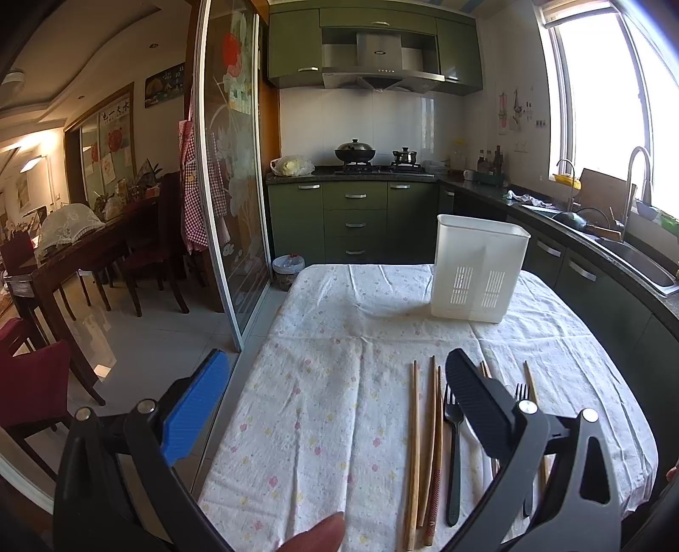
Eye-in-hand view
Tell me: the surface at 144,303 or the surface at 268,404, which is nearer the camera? That would be the surface at 268,404.
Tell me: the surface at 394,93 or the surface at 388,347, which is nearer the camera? That would be the surface at 388,347.
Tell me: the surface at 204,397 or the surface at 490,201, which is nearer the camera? That would be the surface at 204,397.
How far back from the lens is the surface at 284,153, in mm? 2184 millimeters from the camera.
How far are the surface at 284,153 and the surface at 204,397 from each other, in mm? Roughly 2458 millimeters in a straight line.
